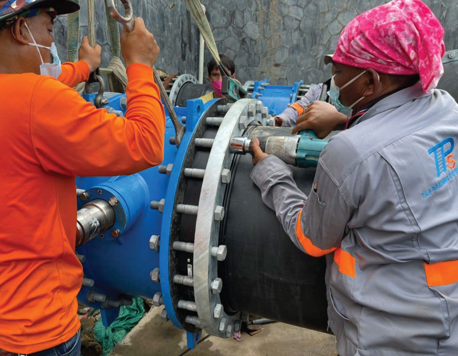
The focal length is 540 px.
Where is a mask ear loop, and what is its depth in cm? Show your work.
Pixel: (36, 44)
Opposite edges: (25, 22), (44, 63)
Span in the image = √((44 - 25)² + (63 - 22)²) = 45 px
Actual span ≈ 12.0 cm
Depth = focal length · actual span / span in the image = 540 · 12.0 / 45 = 144.0 cm
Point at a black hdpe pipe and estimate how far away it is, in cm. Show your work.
Pixel: (268, 255)
Opposite edges: (251, 132), (287, 322)
Span in the image = √((287 - 251)² + (322 - 132)²) = 193 px
Actual span ≈ 61.4 cm
Depth = focal length · actual span / span in the image = 540 · 61.4 / 193 = 171.8 cm
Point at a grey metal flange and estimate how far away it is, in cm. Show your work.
Pixel: (212, 223)
Opposite edges: (204, 329), (236, 102)
Span in the image = √((236 - 204)² + (329 - 102)²) = 229 px
Actual span ≈ 71.0 cm
Depth = focal length · actual span / span in the image = 540 · 71.0 / 229 = 167.4 cm
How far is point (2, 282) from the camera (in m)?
1.401
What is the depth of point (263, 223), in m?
1.701
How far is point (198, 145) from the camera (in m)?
1.799
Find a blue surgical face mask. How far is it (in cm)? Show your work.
Pixel: (48, 66)
Opposite edges: (26, 22), (58, 77)
Span in the image = √((58 - 26)² + (77 - 22)²) = 64 px
Actual span ≈ 17.7 cm
Depth = focal length · actual span / span in the image = 540 · 17.7 / 64 = 149.3 cm
